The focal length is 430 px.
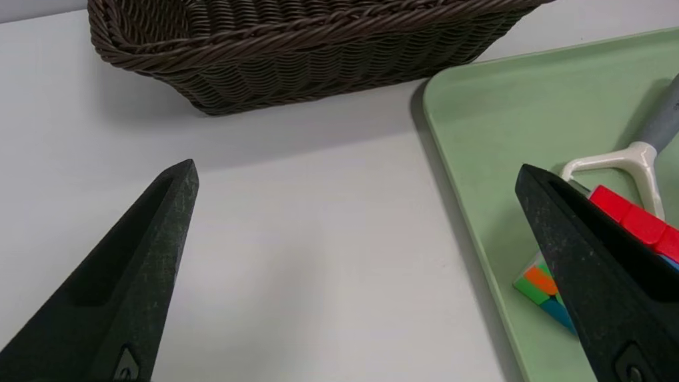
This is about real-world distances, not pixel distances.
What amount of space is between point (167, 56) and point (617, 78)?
0.332m

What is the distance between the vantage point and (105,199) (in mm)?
305

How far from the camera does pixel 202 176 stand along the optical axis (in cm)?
31.2

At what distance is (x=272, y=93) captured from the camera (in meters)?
0.319

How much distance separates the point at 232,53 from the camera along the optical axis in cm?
23.6

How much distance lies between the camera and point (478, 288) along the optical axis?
268mm

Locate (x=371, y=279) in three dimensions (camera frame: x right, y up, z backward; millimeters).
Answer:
(20, -55, -272)

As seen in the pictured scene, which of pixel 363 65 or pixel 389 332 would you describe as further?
pixel 363 65

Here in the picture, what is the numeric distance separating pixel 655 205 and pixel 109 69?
429 mm

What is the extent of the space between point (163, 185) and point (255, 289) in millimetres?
176

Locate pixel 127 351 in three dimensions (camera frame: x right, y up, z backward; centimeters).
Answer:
(-3.8, -2.8, -7.4)

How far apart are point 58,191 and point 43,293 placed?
3.06 inches

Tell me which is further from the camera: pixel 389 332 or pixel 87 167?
pixel 87 167

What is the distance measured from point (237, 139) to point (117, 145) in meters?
0.096

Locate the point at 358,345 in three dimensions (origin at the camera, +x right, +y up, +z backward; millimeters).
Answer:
(11, -91, -253)

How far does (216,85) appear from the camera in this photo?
0.939 ft

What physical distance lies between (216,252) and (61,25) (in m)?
0.296

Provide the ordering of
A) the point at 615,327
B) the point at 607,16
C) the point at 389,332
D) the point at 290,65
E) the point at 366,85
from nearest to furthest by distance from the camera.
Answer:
the point at 615,327
the point at 389,332
the point at 290,65
the point at 366,85
the point at 607,16

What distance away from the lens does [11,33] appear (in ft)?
1.301

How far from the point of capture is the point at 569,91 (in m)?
0.338

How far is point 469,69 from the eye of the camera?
337 millimetres

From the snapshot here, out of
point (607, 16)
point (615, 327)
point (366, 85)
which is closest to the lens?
point (615, 327)
